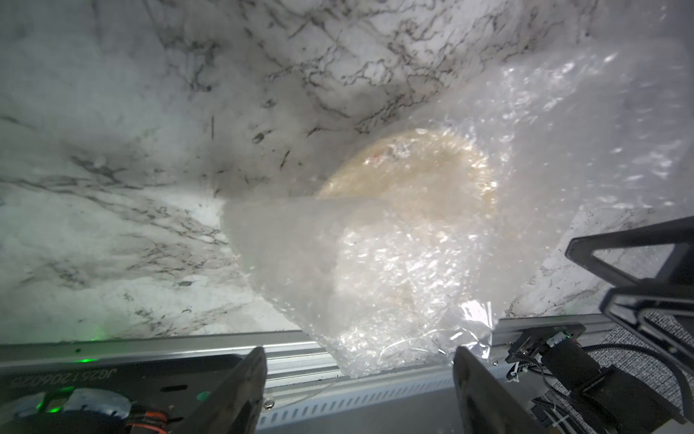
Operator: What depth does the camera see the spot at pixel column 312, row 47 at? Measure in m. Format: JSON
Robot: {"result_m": 0.112}
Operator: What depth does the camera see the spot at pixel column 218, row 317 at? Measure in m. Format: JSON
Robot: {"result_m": 0.169}
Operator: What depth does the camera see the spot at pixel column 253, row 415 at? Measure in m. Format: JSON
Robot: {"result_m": 0.088}
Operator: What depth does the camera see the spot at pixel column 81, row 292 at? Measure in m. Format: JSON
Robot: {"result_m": 0.130}
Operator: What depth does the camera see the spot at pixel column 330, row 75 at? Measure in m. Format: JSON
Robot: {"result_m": 0.120}
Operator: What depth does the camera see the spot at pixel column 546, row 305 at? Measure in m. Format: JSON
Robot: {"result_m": 0.363}
